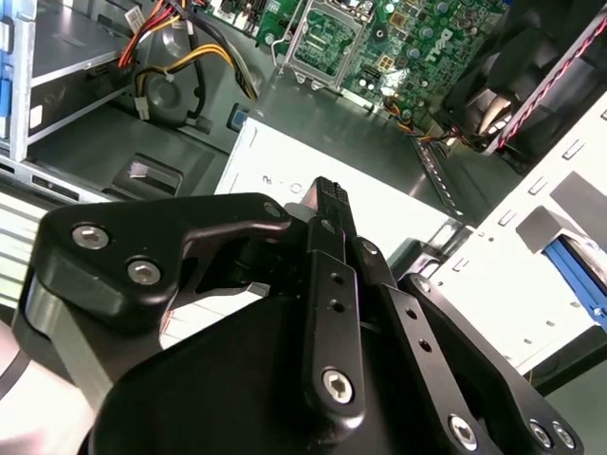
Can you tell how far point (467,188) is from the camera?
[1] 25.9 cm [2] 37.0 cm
[1]
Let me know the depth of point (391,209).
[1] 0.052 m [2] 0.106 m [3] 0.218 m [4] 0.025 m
[3]
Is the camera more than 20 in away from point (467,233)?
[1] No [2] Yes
[1]
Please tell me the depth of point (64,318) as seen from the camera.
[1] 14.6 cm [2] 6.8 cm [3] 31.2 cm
[2]
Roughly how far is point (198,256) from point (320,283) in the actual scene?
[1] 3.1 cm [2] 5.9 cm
[1]
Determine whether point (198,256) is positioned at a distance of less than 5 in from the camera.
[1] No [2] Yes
[2]
